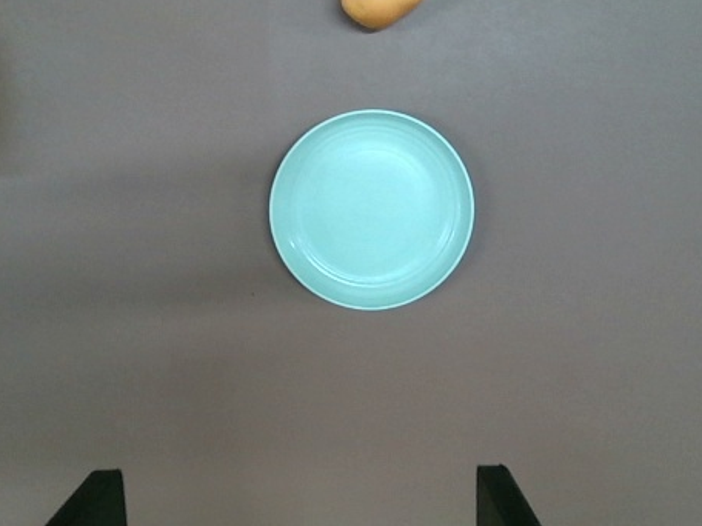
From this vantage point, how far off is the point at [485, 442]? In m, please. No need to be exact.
About 0.68 m
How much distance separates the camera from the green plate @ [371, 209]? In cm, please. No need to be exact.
About 59 cm
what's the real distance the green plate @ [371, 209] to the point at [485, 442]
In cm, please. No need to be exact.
About 30 cm
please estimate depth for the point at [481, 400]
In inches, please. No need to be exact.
About 26 in
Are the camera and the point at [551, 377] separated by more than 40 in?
No
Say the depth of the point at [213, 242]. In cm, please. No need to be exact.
About 61 cm
